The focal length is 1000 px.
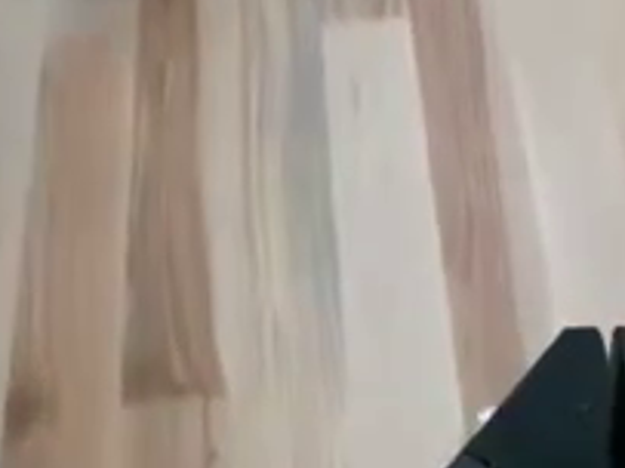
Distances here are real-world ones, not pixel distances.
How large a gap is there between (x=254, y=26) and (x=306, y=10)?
0.088 ft

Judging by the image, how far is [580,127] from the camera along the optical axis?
45.1cm

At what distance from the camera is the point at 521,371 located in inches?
15.63

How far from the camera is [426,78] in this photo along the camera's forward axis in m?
0.47

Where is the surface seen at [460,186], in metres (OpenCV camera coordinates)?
(0.067, -0.021, 0.443)

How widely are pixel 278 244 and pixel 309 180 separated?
34 millimetres

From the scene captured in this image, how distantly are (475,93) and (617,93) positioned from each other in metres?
0.07

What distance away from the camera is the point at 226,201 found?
0.45 meters

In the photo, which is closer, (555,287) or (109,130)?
(555,287)

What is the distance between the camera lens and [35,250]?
451mm

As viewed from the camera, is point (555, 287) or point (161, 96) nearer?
point (555, 287)

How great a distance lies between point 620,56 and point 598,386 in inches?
16.40

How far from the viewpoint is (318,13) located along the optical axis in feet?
1.64

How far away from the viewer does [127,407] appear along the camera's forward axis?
41.1cm

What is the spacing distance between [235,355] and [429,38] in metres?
0.18

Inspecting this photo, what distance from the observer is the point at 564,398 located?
0.08 m

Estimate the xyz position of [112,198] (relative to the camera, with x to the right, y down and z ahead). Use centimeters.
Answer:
(-8.4, -1.6, 46.0)

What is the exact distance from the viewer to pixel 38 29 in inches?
20.20

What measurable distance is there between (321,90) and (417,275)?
0.11 meters

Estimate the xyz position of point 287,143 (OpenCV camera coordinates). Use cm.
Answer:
(-0.9, -4.2, 46.4)
